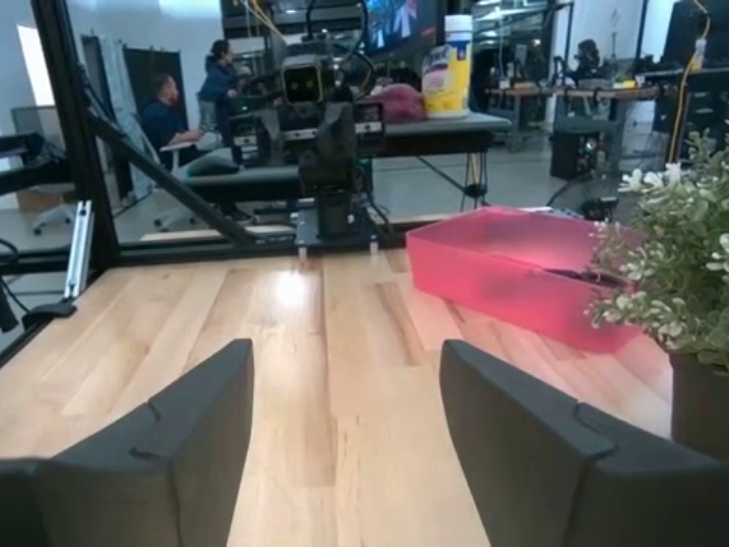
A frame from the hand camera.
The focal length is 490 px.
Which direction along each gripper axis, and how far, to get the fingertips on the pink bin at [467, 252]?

Right: 0.159 m, down: 0.102 m, forward: 0.399 m

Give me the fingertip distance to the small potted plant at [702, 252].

0.232 m

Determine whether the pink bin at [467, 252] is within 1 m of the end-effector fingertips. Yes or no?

Yes

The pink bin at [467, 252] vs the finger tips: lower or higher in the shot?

Higher

